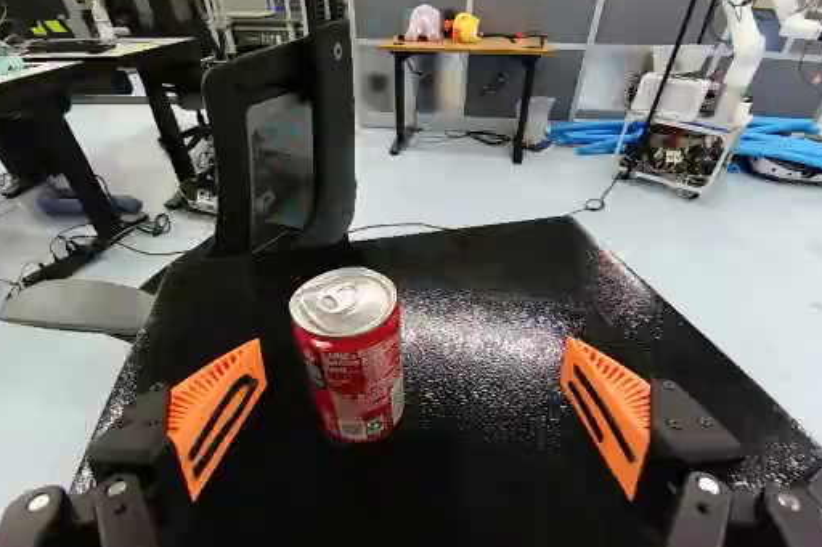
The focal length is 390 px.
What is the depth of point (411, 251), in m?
0.421
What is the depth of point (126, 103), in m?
4.053
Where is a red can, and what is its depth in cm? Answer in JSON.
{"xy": [347, 364], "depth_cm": 19.4}
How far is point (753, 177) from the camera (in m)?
2.551
